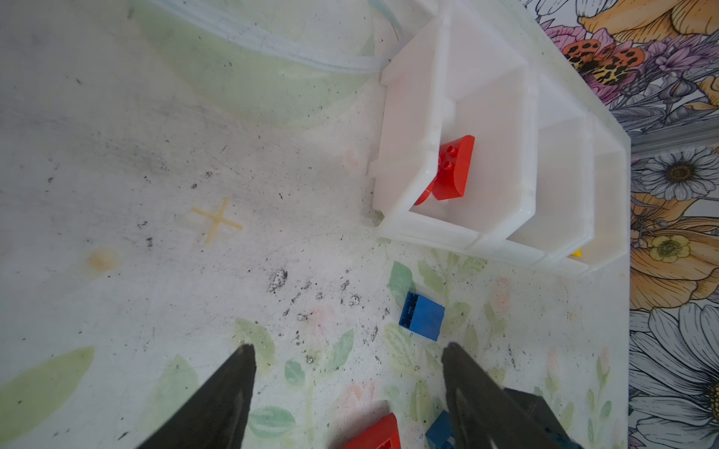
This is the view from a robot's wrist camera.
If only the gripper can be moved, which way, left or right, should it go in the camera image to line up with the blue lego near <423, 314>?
right
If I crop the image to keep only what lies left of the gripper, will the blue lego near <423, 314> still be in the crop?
no
